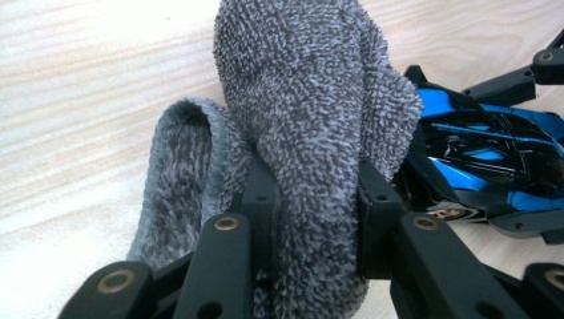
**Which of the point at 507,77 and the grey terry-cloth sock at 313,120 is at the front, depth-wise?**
grey terry-cloth sock at 313,120

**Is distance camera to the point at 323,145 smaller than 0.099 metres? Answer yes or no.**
yes

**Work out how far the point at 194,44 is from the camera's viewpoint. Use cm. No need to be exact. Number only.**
15

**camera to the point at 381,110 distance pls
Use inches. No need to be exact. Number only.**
4

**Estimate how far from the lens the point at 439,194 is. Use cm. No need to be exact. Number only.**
12

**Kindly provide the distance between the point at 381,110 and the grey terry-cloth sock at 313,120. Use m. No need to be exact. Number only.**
0.03

